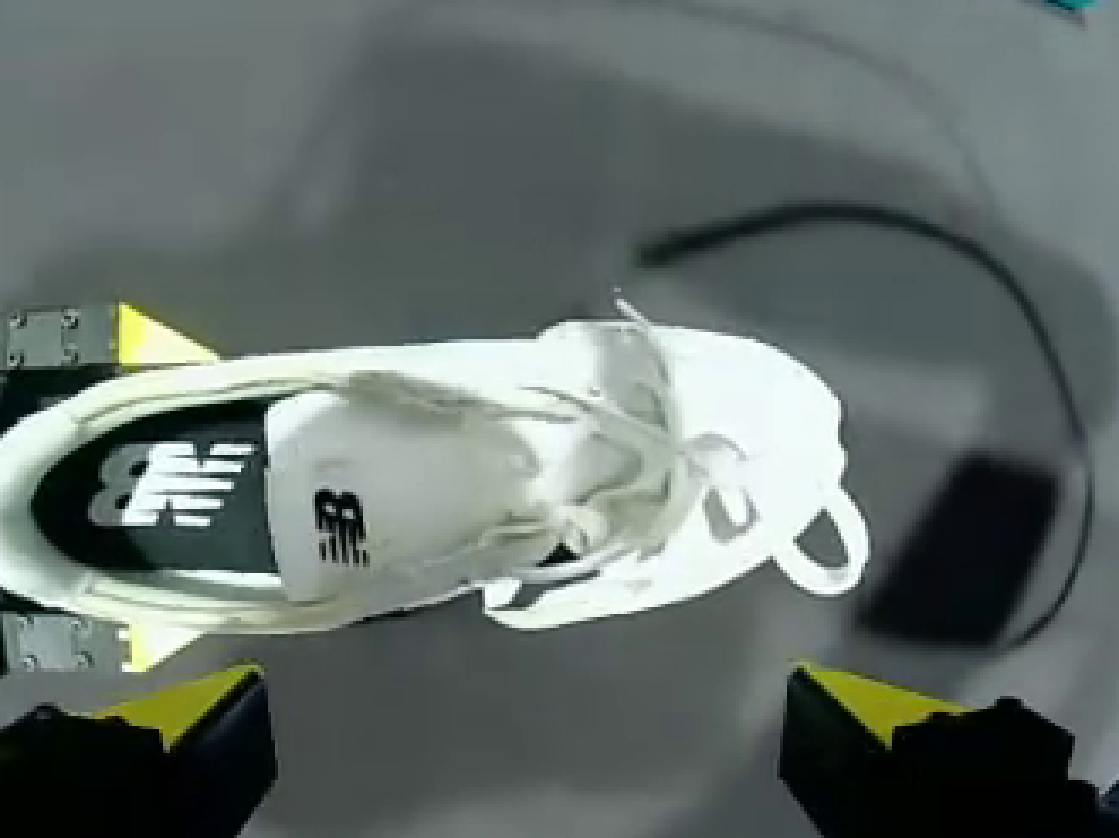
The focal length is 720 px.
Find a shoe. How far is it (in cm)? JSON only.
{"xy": [574, 473], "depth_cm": 20.7}
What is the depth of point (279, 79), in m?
0.265
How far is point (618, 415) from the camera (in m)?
0.202
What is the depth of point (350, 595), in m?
0.169
